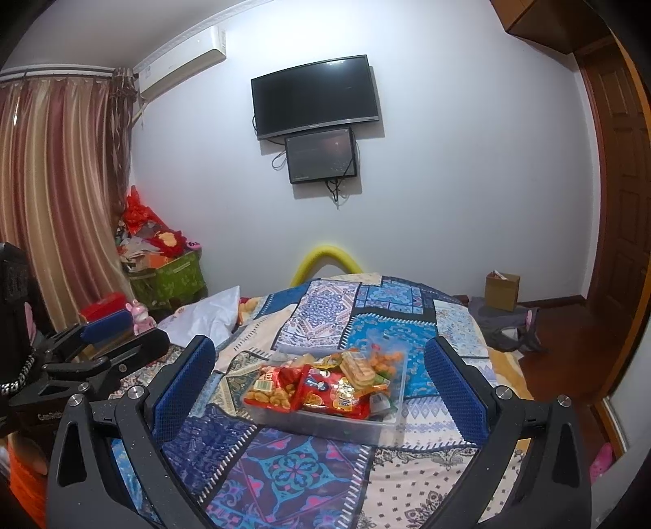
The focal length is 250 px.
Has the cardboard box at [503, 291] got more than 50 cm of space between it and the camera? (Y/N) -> Y
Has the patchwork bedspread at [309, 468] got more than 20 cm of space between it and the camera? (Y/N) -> Y
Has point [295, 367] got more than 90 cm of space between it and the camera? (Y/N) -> N
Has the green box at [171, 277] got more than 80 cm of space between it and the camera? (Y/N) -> Y
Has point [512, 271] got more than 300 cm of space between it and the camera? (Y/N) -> N
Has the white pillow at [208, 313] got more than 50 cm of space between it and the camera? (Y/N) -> Y
